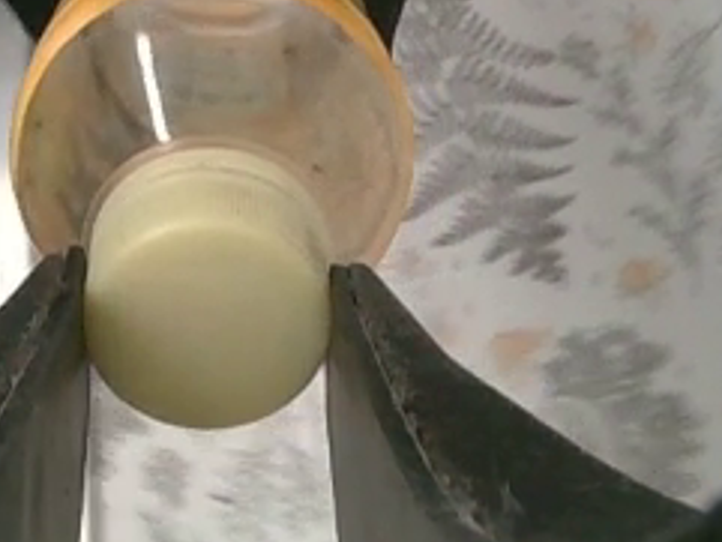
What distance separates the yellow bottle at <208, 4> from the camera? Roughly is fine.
about 17 centimeters
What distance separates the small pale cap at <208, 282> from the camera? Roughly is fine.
about 14 centimeters
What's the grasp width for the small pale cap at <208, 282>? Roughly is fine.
about 3 centimeters
